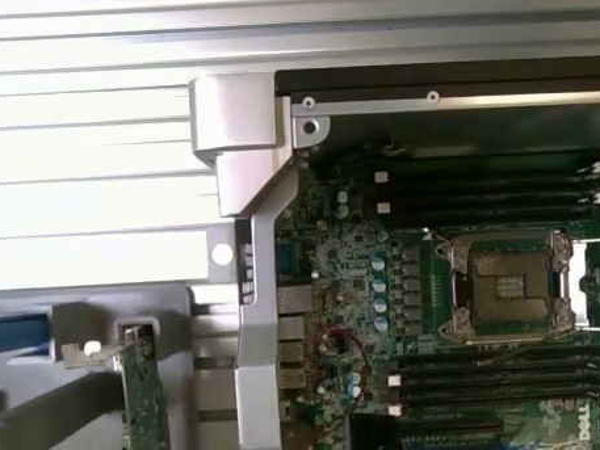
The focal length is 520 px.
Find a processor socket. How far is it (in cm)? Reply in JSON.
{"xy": [508, 291], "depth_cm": 35.7}
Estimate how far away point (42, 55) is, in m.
0.371
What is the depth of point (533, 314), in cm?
35.7
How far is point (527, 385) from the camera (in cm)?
35.9
